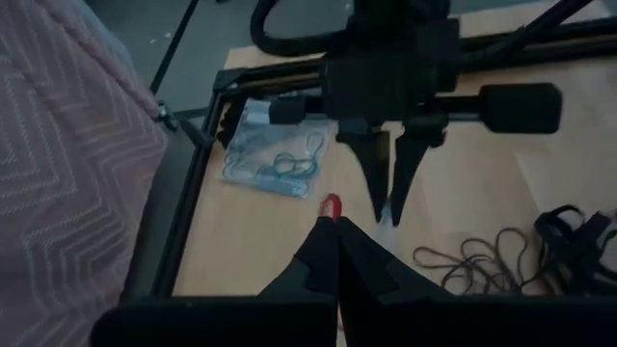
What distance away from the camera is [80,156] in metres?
0.972

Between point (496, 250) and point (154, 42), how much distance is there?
268.2 cm

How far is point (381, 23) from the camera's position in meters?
0.186

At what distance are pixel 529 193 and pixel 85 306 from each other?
3.872ft

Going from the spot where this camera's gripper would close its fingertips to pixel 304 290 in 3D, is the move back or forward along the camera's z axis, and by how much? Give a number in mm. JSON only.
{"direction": "back", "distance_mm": 50}

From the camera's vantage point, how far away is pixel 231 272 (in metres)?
0.411

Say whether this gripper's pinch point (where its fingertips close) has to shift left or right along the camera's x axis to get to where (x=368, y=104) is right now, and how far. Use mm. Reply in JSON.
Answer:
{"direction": "right", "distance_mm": 20}

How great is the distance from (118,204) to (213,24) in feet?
5.789

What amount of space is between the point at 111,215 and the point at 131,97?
448 mm

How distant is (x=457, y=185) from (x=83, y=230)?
41.77 inches

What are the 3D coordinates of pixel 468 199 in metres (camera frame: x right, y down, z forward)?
(0.207, 0.030, 0.407)

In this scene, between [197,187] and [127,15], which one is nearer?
[197,187]

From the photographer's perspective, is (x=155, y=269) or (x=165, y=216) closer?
(x=155, y=269)

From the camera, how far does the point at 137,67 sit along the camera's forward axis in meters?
2.196

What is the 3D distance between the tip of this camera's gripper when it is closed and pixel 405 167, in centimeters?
12.3

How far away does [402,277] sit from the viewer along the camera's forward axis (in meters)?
0.065

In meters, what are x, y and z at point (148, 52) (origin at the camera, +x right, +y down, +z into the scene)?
(-1.196, -0.917, 2.292)

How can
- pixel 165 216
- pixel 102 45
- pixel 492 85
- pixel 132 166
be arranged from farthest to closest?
pixel 165 216
pixel 132 166
pixel 102 45
pixel 492 85

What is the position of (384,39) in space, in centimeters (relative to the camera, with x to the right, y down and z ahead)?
(4.1, -7.7, 17.3)

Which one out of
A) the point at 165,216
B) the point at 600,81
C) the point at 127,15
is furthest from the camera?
the point at 127,15

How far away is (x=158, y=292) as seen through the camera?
1.310 feet

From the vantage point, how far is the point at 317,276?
65mm

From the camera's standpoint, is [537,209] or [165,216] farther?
[165,216]

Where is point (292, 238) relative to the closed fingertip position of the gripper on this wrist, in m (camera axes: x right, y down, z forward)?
(-0.034, 0.065, 0.313)

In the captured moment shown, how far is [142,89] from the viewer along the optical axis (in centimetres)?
124.1

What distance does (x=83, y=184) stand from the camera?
96.6cm

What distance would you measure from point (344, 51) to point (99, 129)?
1155 mm
